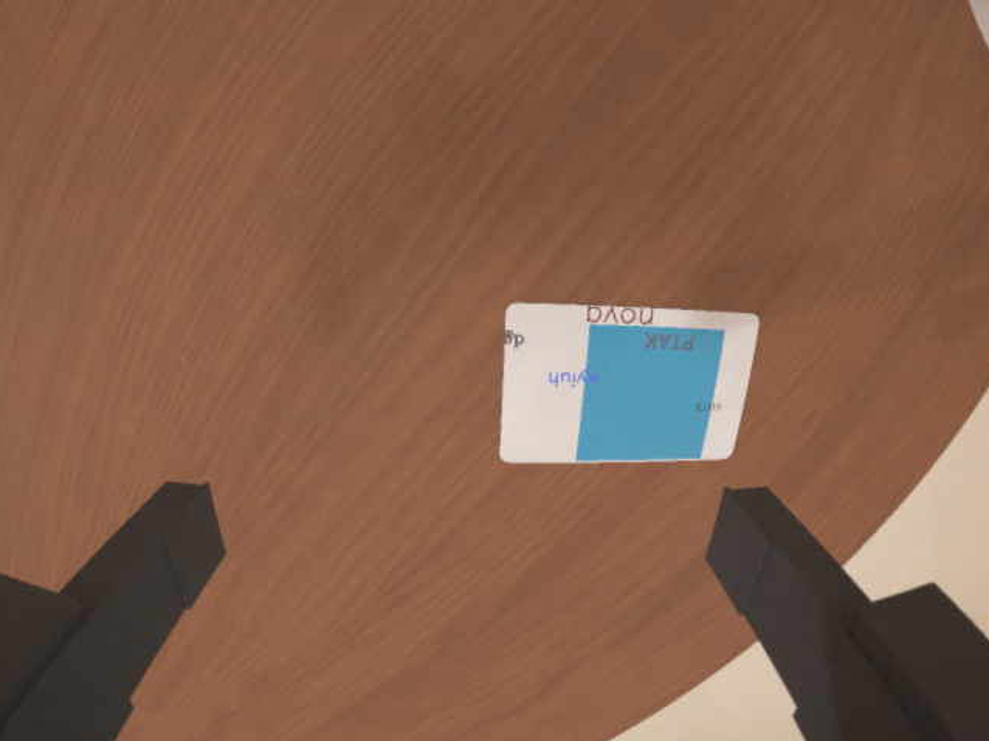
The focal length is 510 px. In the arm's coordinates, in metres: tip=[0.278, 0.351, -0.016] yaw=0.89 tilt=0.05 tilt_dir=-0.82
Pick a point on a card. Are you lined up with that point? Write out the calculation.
Card: pixel (623, 383)
Spot straight below the gripper: (468, 394)
Error right in the picture ≈ 0.049 m
Error up in the picture ≈ 0.005 m
Picture right, in the arm's axes = (cos(yaw), sin(yaw)) = (cos(0.89), sin(0.89)) = (0.629, 0.777)
Picture up, in the arm's axes = (-sin(yaw), cos(yaw)) = (-0.777, 0.629)
Move = error right * picture right + error up * picture up = 0.049 * (0.629, 0.777) + 0.005 * (-0.777, 0.629) = (0.027, 0.041) m
Target = tip + move = (0.278, 0.351) + (0.027, 0.041) = (0.305, 0.392) m
Length of the move = sqrt(0.027^2 + 0.041^2) = 0.049 m
Lined up (within 0.02 m)? 0.049 >= 0.02, so no
